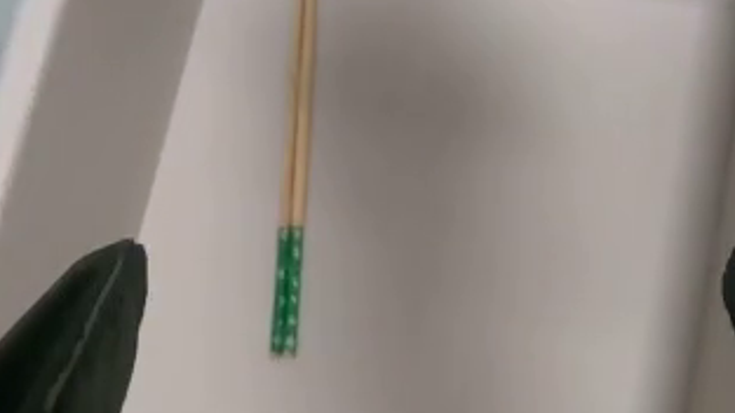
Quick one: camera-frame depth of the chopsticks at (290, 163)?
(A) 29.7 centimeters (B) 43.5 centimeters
(B) 43.5 centimeters
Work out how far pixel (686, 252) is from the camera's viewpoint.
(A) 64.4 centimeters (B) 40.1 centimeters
(B) 40.1 centimeters
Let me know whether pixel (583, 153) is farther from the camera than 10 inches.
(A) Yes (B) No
(A) Yes
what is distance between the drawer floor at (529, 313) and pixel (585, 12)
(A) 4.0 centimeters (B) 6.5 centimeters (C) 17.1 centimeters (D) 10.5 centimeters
(C) 17.1 centimeters
